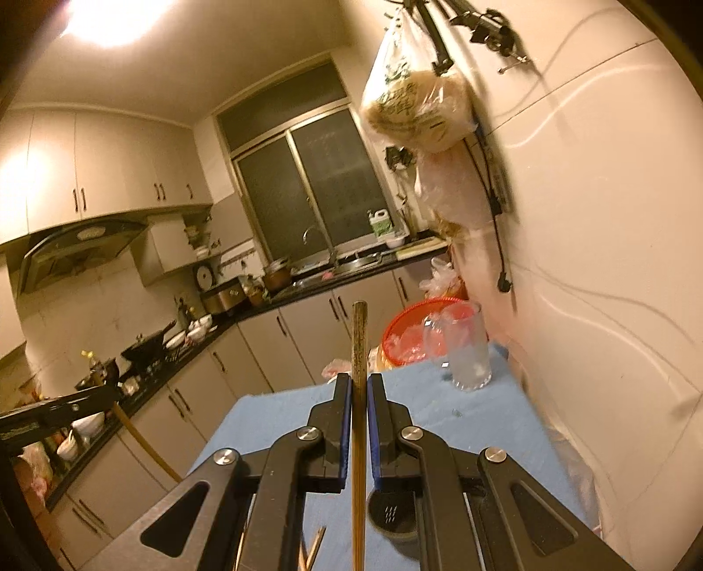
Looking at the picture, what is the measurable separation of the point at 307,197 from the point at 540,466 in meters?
2.17

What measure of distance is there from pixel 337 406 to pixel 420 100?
0.54 meters

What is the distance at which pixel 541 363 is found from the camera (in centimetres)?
51.4

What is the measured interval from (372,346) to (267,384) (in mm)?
850

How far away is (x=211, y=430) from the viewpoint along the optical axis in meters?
1.20

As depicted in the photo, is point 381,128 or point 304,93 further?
point 304,93

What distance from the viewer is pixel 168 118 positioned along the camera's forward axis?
1.41 metres

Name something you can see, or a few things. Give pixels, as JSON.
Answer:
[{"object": "clear glass pitcher", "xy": [468, 351]}]

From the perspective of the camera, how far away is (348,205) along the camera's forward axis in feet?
6.59

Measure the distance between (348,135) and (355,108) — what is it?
0.777 feet

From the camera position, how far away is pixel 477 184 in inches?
21.14

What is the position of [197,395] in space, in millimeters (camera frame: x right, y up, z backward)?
(-833, -451, -1209)

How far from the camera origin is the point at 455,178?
0.57 metres

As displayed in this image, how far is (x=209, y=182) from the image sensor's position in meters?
1.93

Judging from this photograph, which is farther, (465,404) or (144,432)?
(144,432)

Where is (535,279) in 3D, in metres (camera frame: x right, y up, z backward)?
(0.369, 0.062, -0.463)

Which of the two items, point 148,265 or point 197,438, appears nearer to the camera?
point 197,438

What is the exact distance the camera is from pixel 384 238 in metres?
1.95
